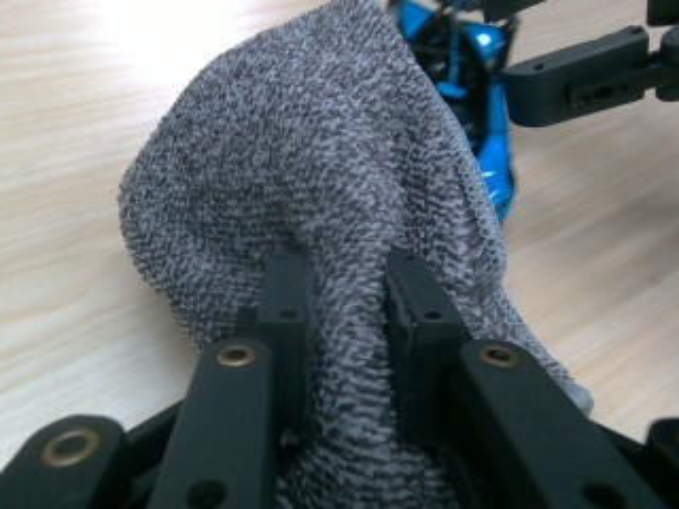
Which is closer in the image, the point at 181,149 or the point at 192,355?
the point at 181,149

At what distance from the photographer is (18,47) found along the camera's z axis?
0.190 metres

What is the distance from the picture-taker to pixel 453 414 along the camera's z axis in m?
0.074

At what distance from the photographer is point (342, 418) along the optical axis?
7.7 centimetres

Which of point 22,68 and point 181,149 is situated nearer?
point 181,149

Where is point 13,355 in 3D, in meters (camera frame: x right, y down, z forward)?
(-0.097, 0.030, 0.129)

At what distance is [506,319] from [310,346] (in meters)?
0.044

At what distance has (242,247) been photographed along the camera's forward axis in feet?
0.319

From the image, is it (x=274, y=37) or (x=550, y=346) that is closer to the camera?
(x=274, y=37)

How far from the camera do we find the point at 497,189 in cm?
18.5

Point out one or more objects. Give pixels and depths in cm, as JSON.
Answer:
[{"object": "towel", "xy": [315, 136], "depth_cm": 9.6}]

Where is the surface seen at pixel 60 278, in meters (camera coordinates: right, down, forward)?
(-0.092, 0.008, 0.144)

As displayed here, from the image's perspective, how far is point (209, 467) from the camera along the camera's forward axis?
0.048m

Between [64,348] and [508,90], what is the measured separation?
0.192 metres

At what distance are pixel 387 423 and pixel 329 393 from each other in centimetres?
1.1

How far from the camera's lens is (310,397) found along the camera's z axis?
8.0 centimetres

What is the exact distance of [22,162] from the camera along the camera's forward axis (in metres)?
0.162
